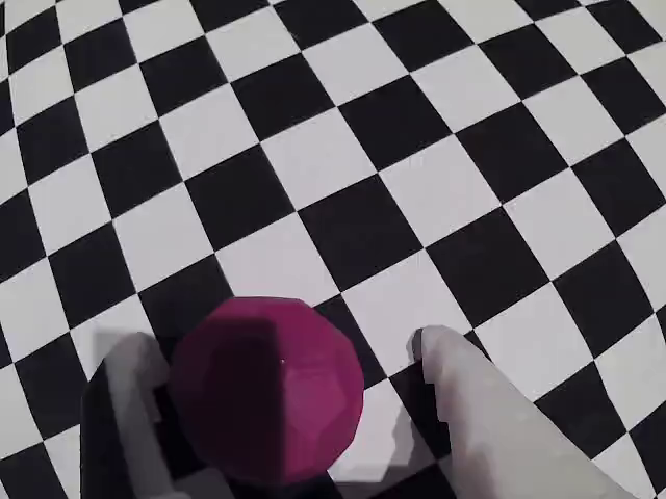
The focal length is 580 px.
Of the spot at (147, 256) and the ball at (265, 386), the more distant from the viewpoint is the spot at (147, 256).
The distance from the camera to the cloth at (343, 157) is 5.0 inches.
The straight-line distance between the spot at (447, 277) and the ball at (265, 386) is 2.0 inches.
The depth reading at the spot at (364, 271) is 4.7 inches.
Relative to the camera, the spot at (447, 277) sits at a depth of 4.7 inches.
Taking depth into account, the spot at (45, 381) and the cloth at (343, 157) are 3.5 inches apart.
